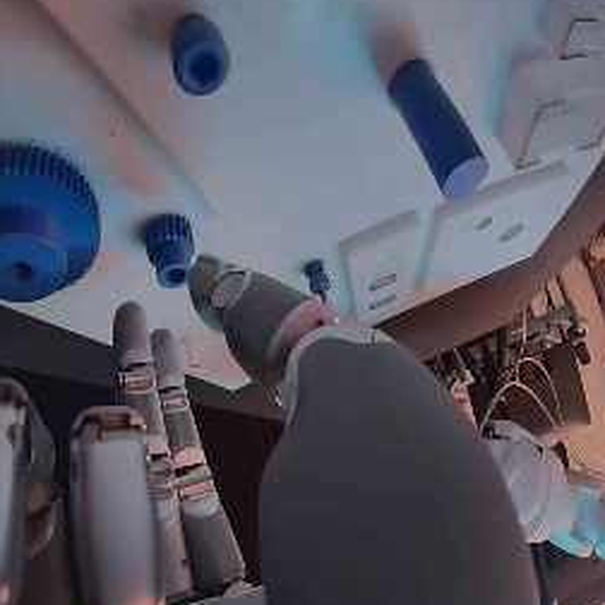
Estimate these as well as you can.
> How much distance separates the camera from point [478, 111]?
roughly 14.6 cm
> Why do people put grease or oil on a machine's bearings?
It reduces friction and wear between the moving parts.
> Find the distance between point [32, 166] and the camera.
roughly 7.9 cm
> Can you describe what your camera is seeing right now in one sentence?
A grey robotic hand is reaching toward a pale board that holds several blue parts, including toothed wheels and cylinders, with cables and equipment in the background.
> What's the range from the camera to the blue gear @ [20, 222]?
roughly 8.1 cm
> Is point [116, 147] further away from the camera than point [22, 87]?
yes
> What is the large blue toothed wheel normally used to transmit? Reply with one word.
Motion
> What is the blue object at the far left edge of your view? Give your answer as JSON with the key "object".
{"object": "large gear"}
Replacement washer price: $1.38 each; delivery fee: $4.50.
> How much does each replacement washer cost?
Each replacement washer costs $1.38.
